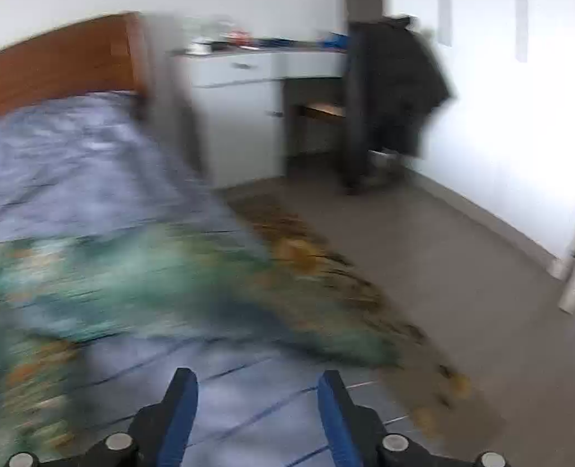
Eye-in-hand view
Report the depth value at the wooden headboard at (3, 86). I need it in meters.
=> 1.137 meters
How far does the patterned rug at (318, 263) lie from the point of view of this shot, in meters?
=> 1.258 meters
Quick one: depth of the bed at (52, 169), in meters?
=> 0.857 meters
